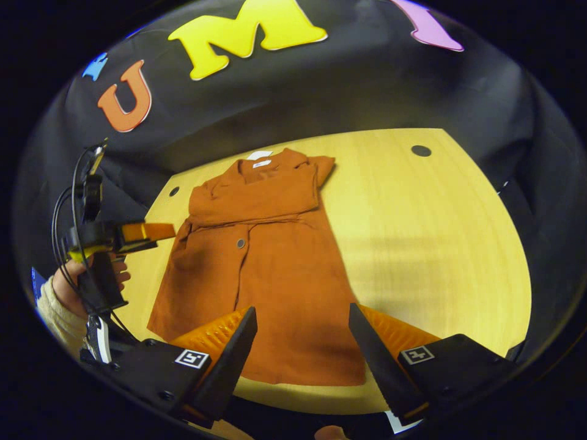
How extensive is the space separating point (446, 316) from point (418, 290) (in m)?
0.068

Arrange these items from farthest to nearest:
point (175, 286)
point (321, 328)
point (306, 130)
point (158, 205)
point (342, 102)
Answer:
1. point (158, 205)
2. point (306, 130)
3. point (342, 102)
4. point (175, 286)
5. point (321, 328)

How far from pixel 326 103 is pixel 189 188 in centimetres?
57.2

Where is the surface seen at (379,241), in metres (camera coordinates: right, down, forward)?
(0.142, 0.039, 0.302)

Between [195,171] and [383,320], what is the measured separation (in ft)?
2.786

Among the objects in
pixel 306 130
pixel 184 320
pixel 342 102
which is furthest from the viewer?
pixel 306 130

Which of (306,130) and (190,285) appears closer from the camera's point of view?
(190,285)

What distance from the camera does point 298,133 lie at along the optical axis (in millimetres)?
570

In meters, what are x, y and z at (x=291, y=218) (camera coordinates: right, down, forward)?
(-0.003, -0.003, 0.376)

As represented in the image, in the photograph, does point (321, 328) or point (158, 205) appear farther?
point (158, 205)

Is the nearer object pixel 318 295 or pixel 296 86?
pixel 318 295

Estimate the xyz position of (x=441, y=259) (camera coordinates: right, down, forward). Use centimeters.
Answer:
(23.2, 6.9, 23.8)

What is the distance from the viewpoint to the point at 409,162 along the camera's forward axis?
38.9cm

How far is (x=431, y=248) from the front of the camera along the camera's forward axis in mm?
257

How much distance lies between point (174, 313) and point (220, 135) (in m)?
0.598

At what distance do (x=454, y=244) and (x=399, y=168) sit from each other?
23.0 cm

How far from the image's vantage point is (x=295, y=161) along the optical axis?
0.492 metres

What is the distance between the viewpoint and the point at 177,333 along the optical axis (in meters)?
0.285

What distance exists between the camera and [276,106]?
467mm

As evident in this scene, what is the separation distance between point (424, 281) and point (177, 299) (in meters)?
0.474

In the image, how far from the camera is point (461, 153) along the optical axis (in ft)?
1.155

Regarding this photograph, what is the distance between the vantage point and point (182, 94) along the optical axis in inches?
15.10

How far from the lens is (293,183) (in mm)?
430
